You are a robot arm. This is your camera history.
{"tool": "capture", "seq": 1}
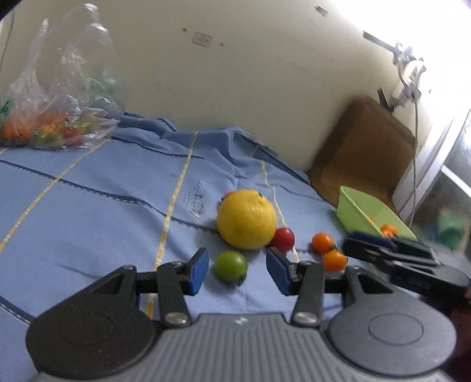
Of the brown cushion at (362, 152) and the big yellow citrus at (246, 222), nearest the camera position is the big yellow citrus.
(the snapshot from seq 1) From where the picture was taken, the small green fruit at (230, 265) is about 18.5 centimetres away.
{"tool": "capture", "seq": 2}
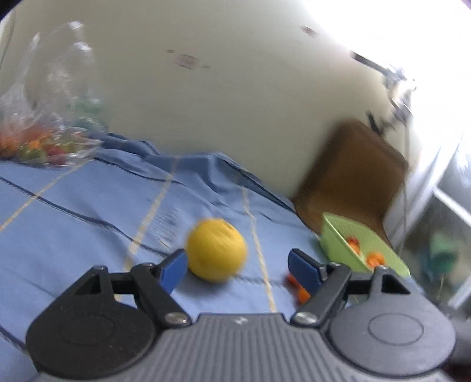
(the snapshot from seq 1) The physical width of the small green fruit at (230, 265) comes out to 3.0 centimetres.
